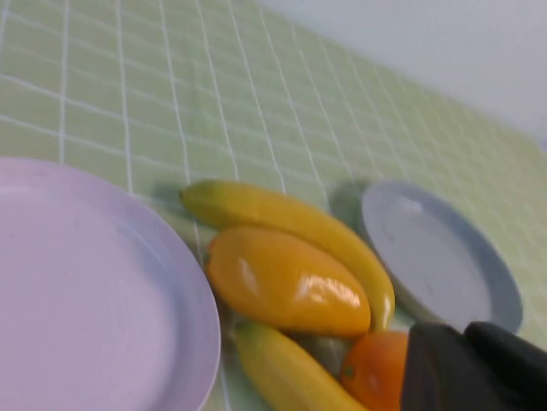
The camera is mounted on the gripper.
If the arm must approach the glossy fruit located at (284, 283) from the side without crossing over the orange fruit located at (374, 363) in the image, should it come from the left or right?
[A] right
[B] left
[B]
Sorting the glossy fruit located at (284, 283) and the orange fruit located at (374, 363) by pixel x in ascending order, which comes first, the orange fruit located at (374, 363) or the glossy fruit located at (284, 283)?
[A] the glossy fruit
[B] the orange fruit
[A]
